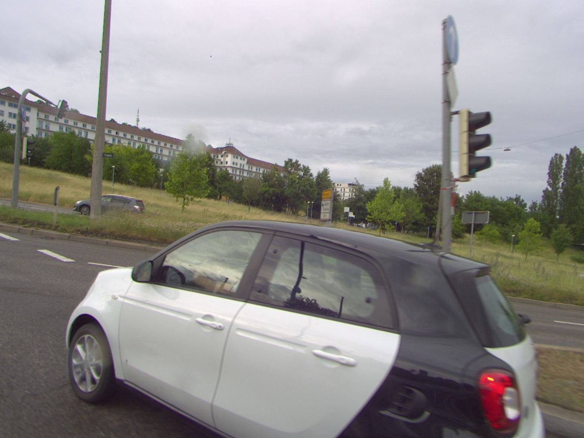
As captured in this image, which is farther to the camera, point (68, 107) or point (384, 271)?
point (68, 107)

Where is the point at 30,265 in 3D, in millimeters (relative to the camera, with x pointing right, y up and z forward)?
(-5370, -918, 7553)

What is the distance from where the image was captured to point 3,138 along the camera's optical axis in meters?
80.5

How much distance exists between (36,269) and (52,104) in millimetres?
16893

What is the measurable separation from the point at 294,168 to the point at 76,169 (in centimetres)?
4871

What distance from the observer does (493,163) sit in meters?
4.42

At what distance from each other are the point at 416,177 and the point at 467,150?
238 feet

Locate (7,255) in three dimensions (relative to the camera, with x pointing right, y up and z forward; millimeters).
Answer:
(-6310, -780, 8189)

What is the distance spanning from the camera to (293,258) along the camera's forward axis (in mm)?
2042

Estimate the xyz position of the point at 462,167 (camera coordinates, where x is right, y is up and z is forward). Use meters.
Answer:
(2.17, 0.63, 4.53)

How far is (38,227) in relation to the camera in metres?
12.1

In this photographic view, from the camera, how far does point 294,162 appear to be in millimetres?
74064

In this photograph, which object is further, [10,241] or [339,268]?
[10,241]

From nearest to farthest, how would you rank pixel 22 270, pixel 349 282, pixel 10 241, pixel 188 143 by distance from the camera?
pixel 349 282 → pixel 22 270 → pixel 10 241 → pixel 188 143

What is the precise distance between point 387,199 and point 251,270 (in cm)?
3674

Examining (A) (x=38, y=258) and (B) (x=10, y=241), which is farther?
(B) (x=10, y=241)

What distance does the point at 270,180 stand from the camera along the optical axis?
72252mm

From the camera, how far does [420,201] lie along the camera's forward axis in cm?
6187

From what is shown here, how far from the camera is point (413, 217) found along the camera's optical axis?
61.5m

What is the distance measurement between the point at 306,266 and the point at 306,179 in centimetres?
7030

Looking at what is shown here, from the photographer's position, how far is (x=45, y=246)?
987 cm

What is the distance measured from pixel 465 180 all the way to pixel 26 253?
9.55 meters

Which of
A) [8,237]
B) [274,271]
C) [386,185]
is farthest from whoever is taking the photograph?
[386,185]
